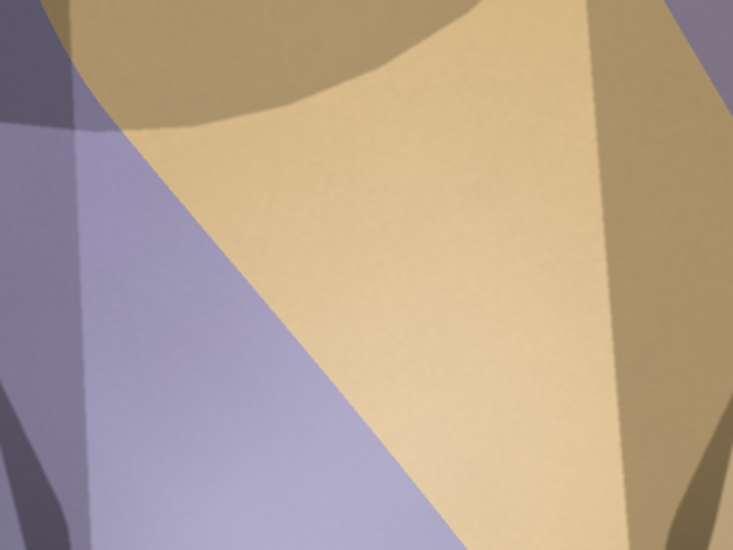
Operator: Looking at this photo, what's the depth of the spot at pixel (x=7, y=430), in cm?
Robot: 10.1 cm.
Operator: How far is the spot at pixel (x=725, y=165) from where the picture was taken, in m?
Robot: 0.092 m.
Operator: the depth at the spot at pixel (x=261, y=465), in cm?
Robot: 10.5 cm.
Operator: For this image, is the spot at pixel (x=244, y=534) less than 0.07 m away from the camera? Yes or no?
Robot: No.
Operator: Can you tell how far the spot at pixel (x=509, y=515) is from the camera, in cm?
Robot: 11.0 cm.
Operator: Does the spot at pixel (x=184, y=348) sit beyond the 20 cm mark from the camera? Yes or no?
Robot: No.
